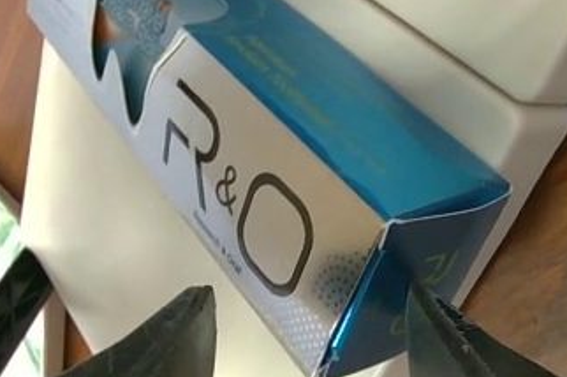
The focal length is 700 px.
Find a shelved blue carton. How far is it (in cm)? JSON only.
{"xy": [330, 198], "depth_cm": 14.3}
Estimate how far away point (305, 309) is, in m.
0.153
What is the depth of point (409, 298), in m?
0.143
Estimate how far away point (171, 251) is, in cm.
27.5
